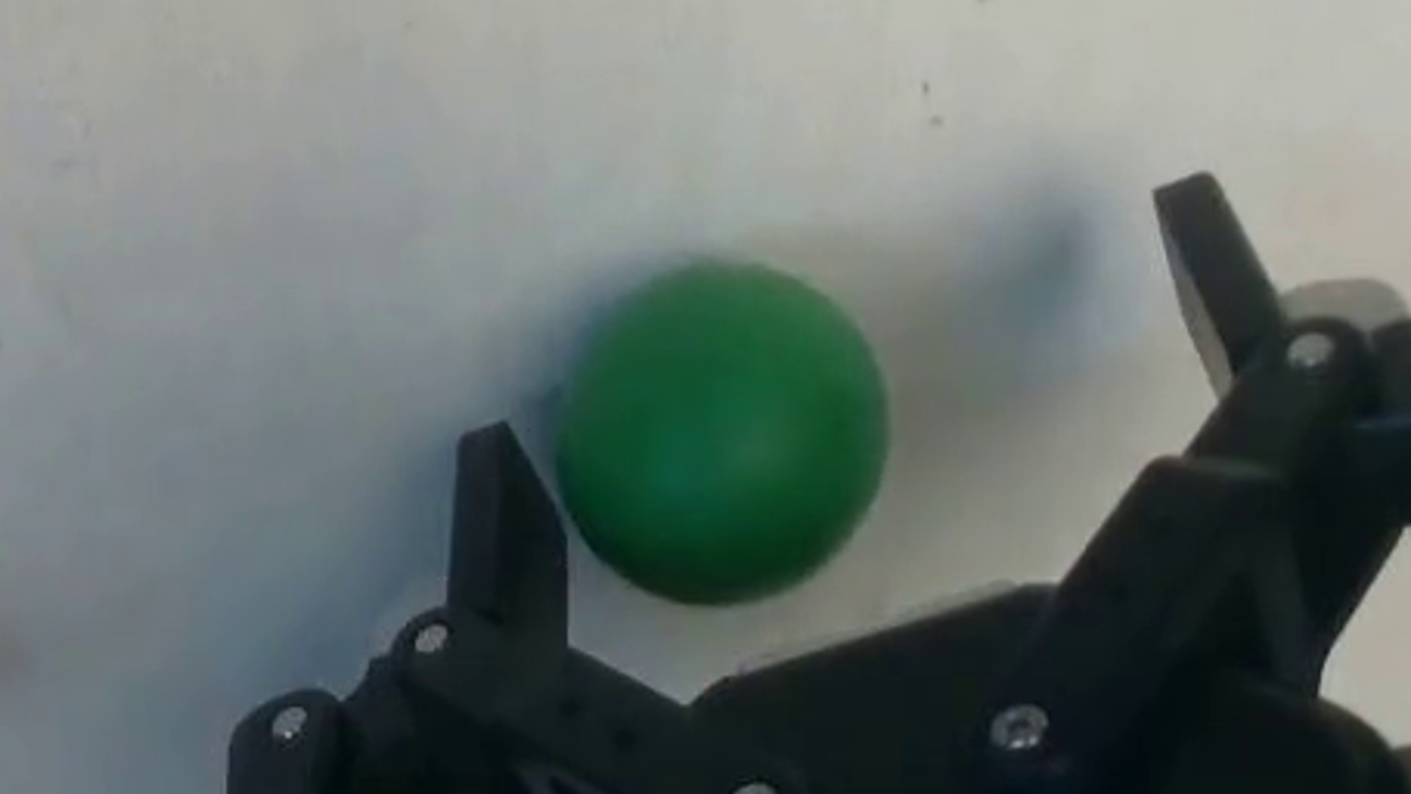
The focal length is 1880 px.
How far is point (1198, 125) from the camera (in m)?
0.250
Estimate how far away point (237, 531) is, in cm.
26.8
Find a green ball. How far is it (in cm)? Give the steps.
Position in the image: (724, 414)
Edges: (636, 582), (811, 290)
Size in pixels = √((811 - 636)² + (582 - 290)²) = 340 px
Real size ≈ 4.3 cm
Depth = focal length × real size / size in pixels = 1880 × 4.3 / 340 = 23.8 cm
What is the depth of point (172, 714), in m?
0.287
